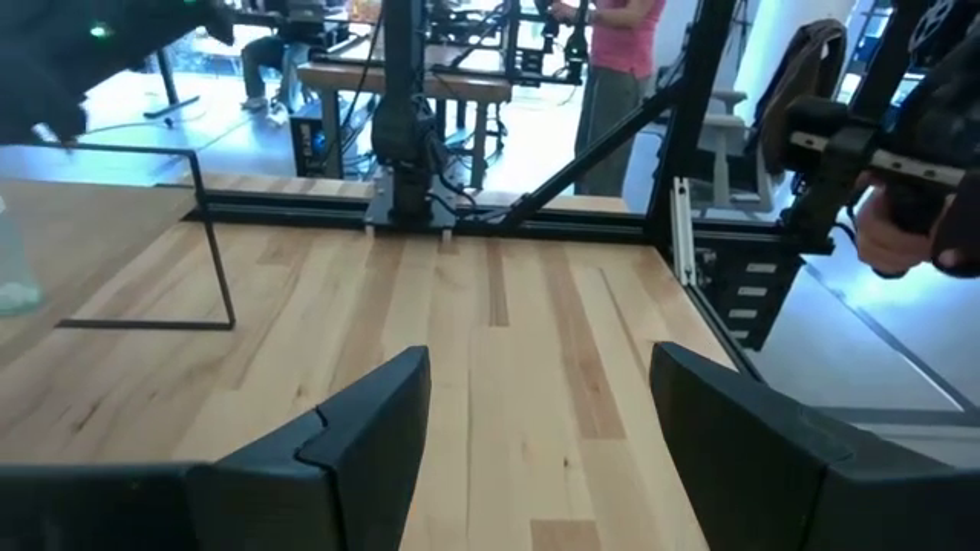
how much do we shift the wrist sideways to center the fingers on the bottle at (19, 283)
267 millimetres left
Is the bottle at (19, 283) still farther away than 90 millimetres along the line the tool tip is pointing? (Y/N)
Y
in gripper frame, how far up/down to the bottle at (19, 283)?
36 millimetres down
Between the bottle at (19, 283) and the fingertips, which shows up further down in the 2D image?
the fingertips
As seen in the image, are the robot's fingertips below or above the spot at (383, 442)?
above
